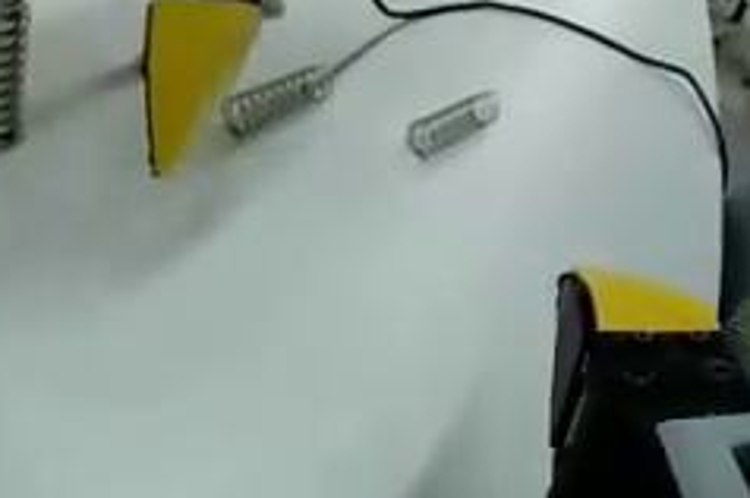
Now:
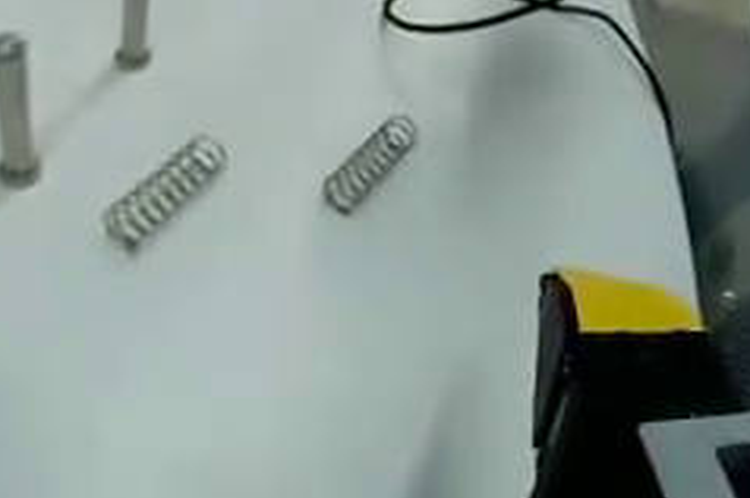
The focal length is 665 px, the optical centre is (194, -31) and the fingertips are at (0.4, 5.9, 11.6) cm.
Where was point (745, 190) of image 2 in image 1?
out of view
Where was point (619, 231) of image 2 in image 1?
[651, 244]
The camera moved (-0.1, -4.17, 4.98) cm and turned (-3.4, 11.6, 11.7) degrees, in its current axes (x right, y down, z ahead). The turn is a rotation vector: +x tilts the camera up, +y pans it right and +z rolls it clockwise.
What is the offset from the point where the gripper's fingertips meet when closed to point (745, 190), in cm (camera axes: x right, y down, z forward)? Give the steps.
In image 1: out of view, so can't triangulate
Estimated depth ≈ 21.0 cm
Right of the camera ≈ 24.9 cm
Down from the camera ≈ 10.0 cm
Offset = (right, down, depth) − fingertips = (24.9, 10.0, 21.0) − (0.4, 5.9, 11.6) = (24.5, 4.1, 9.4) cm
Between the fingers? no
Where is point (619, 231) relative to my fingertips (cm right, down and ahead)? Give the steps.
In image 1: (651, 244)
Lens distortion: too large to triangulate
Estimated depth ≈ 21.2 cm
Right of the camera ≈ 17.1 cm
Down from the camera ≈ 10.5 cm
Offset = (right, down, depth) − fingertips = (17.1, 10.5, 21.2) − (0.4, 5.9, 11.6) = (16.7, 4.6, 9.6) cm
Between the fingers? no
